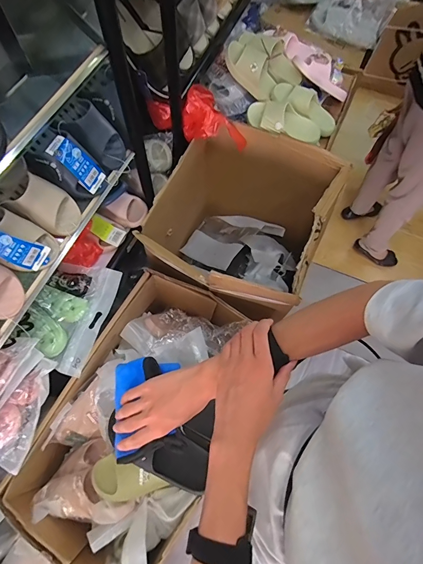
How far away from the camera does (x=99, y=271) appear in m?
0.956

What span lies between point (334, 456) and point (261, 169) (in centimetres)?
98.0

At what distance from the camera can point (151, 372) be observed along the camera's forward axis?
0.524 m

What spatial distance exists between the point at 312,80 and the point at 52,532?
1.479 m

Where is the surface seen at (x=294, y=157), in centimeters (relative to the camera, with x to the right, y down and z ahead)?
(26.4, -39.6, 103.1)

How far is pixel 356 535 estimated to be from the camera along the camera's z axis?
25.8cm

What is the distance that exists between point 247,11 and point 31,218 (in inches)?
54.66

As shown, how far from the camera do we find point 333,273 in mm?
1766

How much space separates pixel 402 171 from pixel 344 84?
44.8 cm

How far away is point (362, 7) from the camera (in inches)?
47.89

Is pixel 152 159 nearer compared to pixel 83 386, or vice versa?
pixel 83 386

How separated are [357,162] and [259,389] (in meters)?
2.150

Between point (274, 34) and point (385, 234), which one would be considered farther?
point (385, 234)

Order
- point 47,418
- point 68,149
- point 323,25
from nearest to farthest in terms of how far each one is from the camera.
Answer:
1. point 68,149
2. point 47,418
3. point 323,25

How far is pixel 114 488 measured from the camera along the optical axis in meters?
0.798

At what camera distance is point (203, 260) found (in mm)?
1372

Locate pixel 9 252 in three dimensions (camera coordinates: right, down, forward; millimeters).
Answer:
(-399, -57, 641)

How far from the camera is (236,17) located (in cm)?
119.1

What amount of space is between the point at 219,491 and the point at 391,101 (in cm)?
274.5

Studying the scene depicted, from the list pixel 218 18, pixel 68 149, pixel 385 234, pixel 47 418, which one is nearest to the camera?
pixel 68 149

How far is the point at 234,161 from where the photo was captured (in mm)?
1140

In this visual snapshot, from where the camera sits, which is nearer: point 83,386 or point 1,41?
point 1,41

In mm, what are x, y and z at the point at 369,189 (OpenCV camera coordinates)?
(830, -489, 1711)
